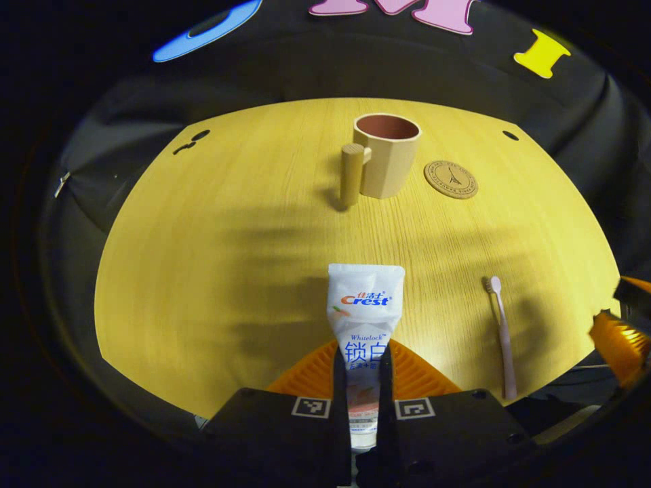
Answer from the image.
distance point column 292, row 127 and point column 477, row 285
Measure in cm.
46.0 centimetres.
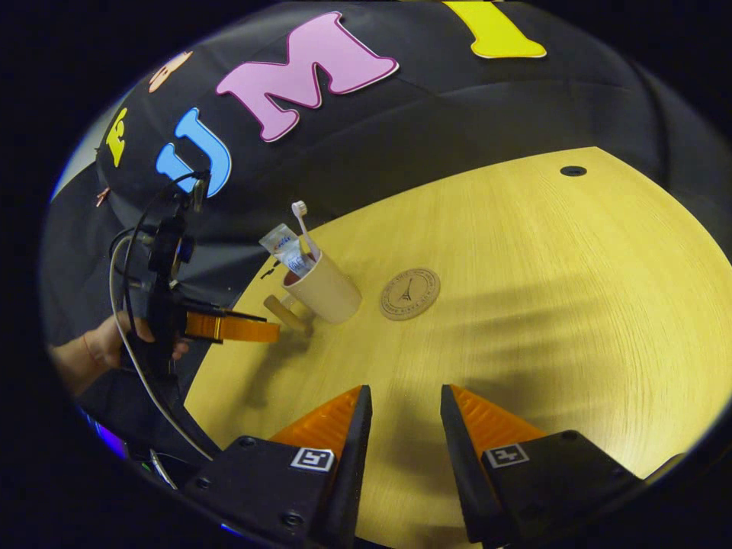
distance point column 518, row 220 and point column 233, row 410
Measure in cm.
61.3 centimetres.
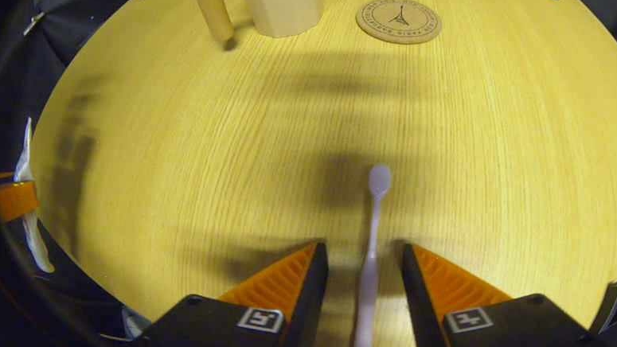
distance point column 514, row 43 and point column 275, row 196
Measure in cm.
29.5 centimetres.
